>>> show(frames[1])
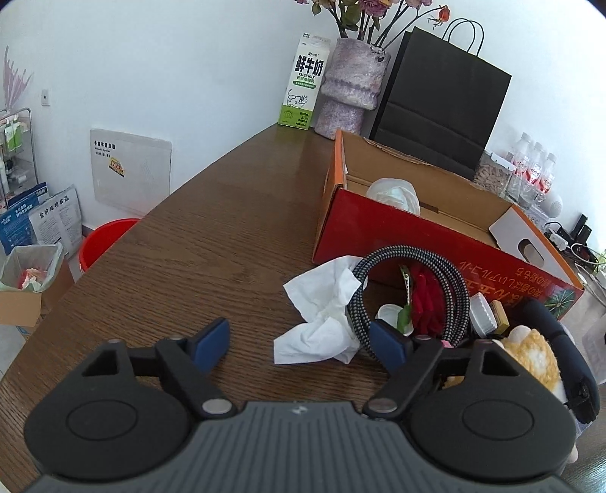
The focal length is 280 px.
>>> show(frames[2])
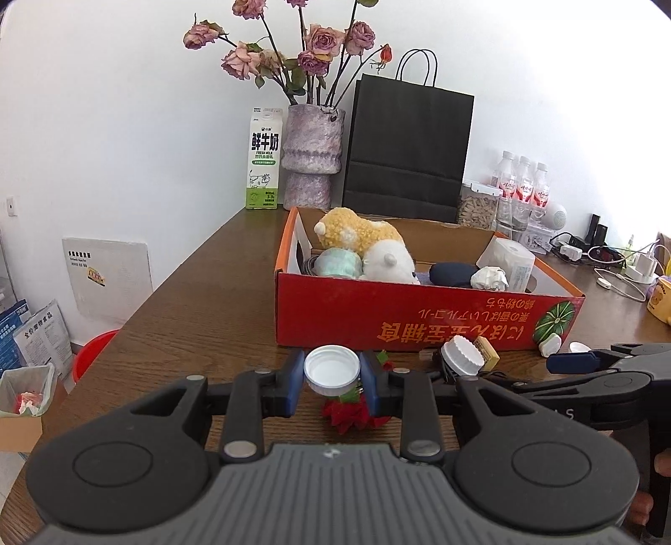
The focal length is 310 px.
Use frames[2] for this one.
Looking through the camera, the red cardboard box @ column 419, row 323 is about 26 centimetres away.
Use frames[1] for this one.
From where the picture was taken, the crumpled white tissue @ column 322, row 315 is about 16 centimetres away.
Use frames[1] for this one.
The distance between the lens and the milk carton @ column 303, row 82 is 54 centimetres.
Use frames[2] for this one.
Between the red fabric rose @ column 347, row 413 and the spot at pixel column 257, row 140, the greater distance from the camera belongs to the spot at pixel column 257, row 140.
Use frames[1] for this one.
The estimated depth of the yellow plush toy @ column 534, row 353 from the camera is 13 centimetres.
